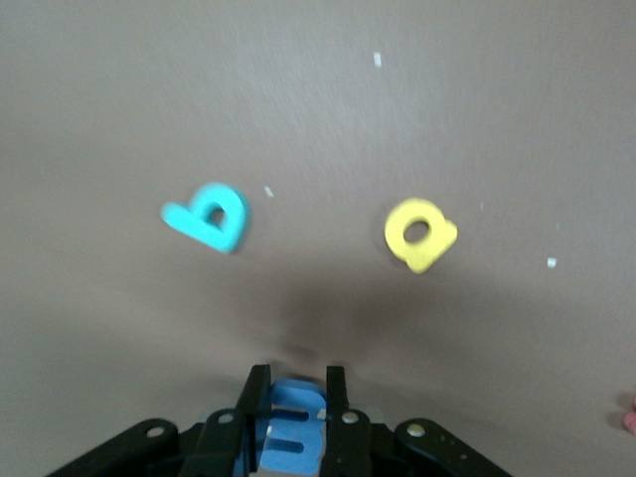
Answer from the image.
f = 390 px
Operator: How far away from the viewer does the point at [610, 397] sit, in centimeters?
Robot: Roughly 16.2 cm.
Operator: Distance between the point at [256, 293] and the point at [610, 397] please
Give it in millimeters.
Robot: Straight line: 157 mm.
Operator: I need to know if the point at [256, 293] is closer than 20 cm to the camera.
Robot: Yes.
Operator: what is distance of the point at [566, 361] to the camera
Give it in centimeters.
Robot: The camera is 16.1 cm from the point at [566, 361].
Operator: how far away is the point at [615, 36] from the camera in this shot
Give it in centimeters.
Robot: Around 14.6 cm.
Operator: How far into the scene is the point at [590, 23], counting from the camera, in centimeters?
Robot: Looks like 14.6 cm.
